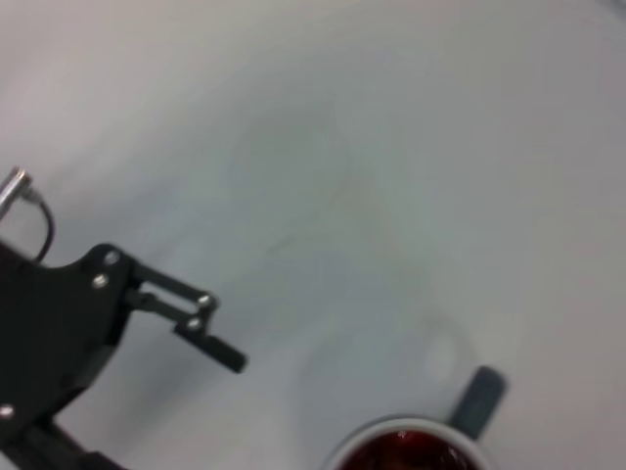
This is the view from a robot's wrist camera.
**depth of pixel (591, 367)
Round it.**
32 centimetres

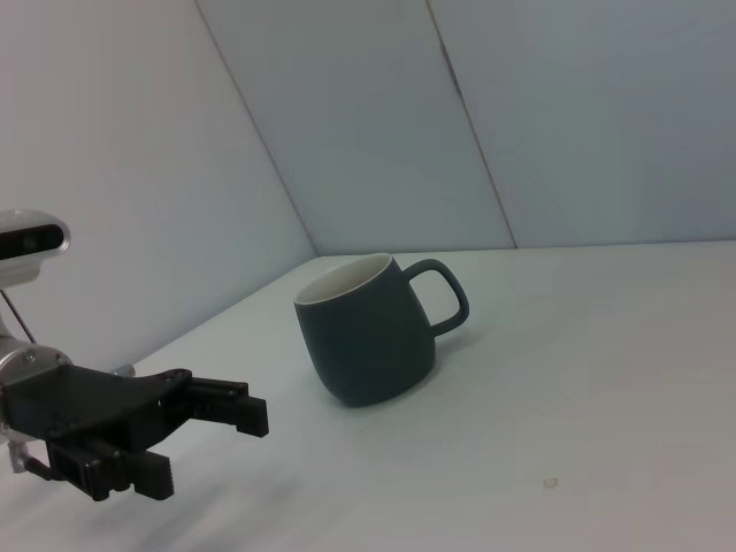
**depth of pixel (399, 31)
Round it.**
63 centimetres

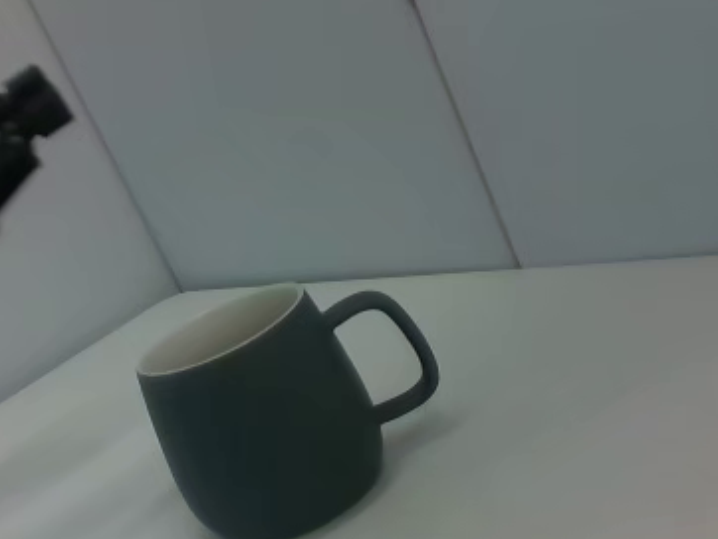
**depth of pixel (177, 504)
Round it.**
58 centimetres

